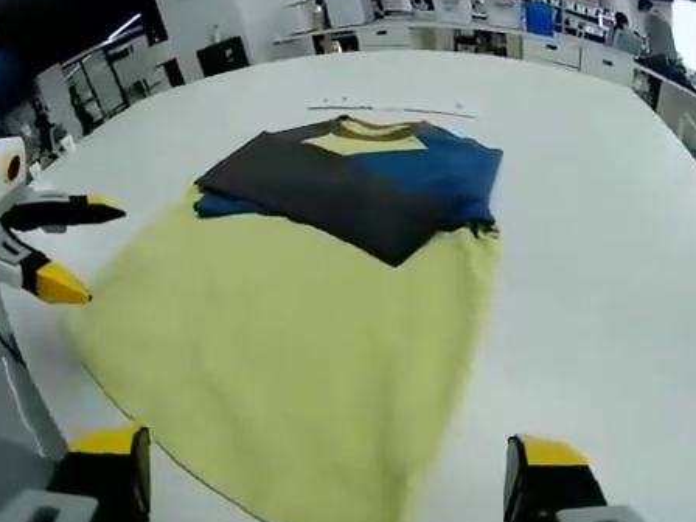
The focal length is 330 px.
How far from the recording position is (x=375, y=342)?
0.614 ft

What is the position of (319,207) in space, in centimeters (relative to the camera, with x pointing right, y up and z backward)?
(-2.5, 4.8, -29.0)

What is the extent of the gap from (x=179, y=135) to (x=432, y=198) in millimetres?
577

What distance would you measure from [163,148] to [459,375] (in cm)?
65.0

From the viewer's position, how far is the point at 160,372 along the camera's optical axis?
19.0 centimetres

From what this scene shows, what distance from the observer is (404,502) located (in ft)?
0.393

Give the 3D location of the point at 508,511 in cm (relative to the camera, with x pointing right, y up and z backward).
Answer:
(4.9, -7.1, -6.6)

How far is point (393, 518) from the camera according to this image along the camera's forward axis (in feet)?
0.376

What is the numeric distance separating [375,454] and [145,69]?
670.0cm

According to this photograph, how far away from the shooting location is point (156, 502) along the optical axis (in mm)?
124

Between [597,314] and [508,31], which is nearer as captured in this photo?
[597,314]

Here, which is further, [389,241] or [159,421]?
[389,241]

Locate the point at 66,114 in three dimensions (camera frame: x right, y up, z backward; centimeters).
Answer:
(-475.0, 270.0, -365.6)

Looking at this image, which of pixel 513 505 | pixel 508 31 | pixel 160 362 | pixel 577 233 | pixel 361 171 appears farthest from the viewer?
pixel 508 31

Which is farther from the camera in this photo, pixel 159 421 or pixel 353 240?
pixel 353 240

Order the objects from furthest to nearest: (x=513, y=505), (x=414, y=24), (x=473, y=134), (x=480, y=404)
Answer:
(x=414, y=24) > (x=473, y=134) > (x=480, y=404) > (x=513, y=505)

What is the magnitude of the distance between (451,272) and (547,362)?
89mm

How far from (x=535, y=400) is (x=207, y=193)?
366 millimetres

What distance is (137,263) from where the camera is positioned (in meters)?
0.286

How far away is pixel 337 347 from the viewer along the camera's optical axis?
18.9 cm

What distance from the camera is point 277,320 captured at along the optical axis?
8.23 inches

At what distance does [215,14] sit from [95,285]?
298.5cm

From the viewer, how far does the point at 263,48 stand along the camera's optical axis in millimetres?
2382
